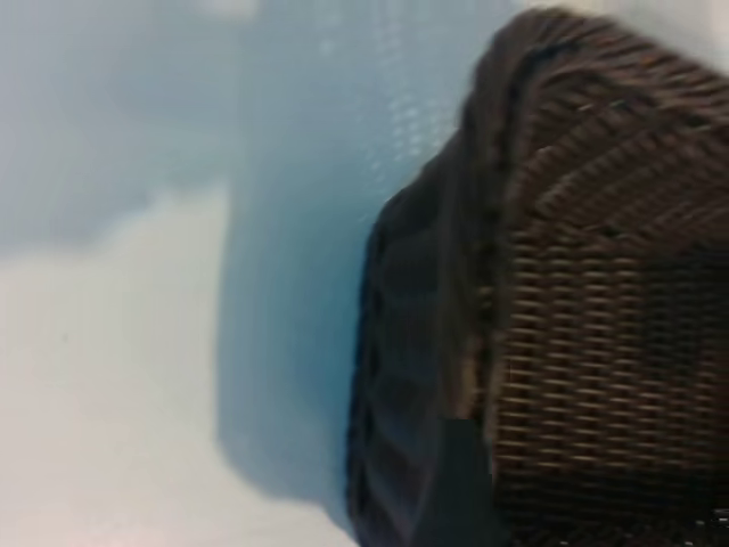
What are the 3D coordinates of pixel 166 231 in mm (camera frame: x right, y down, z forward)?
(-64, -9, 184)

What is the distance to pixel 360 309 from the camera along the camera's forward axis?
0.700ft

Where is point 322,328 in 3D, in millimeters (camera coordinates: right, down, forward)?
(-17, 25, 211)

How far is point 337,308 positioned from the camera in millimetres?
213

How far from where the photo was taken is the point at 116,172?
17.6cm

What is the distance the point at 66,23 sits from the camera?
16.8 cm

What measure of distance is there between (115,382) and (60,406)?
0.050ft

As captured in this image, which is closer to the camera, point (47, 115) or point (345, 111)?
point (47, 115)

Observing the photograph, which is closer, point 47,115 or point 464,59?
point 47,115

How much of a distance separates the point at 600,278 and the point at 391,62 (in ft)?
0.422

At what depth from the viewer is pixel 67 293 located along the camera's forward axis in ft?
0.554

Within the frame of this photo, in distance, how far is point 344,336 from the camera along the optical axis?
214 mm

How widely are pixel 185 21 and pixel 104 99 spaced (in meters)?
0.037

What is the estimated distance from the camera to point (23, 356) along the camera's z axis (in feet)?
0.535

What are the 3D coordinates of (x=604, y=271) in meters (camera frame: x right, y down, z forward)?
(0.101, 0.005, 0.259)

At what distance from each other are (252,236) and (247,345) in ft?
0.120

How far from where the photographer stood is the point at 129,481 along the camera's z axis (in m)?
0.177

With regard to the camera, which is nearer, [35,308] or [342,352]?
[35,308]

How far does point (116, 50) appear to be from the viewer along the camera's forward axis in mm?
176

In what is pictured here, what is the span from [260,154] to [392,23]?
0.076 metres

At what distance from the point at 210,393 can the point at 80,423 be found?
37 mm
